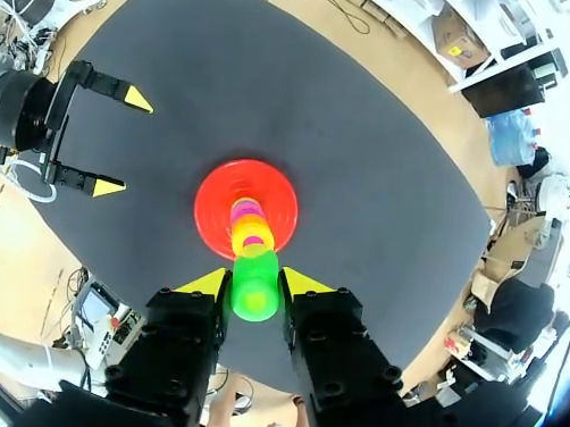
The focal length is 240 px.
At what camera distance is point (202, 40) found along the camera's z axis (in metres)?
0.347

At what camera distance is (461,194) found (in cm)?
48.7

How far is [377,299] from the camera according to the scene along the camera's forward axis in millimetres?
474

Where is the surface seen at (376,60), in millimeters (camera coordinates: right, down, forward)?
(576, -889, 1153)

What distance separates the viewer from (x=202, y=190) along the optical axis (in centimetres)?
36.5

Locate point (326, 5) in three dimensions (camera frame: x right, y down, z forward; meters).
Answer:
(0.300, -1.277, 1.062)

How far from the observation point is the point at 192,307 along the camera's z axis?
0.077 m

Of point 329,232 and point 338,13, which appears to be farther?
point 338,13

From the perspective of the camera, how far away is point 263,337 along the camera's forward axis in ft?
1.450

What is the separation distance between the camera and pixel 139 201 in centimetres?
36.9

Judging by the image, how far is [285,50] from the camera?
37.6 centimetres

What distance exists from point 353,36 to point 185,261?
1.472m

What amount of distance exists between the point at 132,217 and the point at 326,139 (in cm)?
37.9

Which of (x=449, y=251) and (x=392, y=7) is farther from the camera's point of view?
(x=392, y=7)

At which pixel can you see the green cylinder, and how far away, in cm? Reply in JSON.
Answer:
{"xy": [254, 285], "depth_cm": 10.4}

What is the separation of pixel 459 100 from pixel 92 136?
6.613 ft

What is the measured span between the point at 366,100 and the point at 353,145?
0.327 ft

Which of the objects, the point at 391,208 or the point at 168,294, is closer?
the point at 168,294
